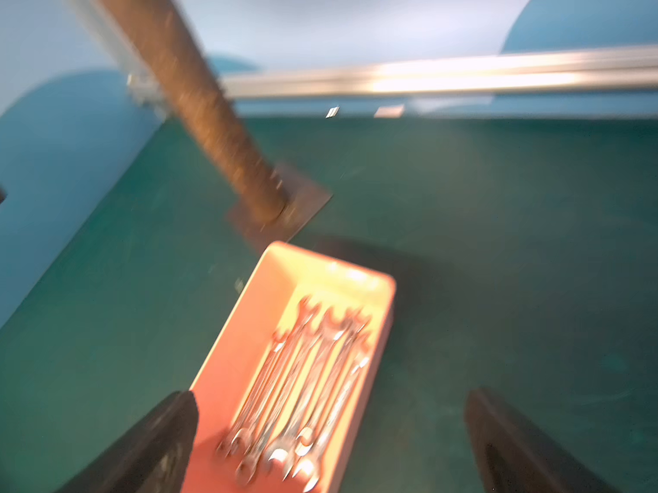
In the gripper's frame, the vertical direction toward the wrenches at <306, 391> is down.
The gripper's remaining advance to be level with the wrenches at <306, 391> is 18cm.
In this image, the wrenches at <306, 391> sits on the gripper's left.
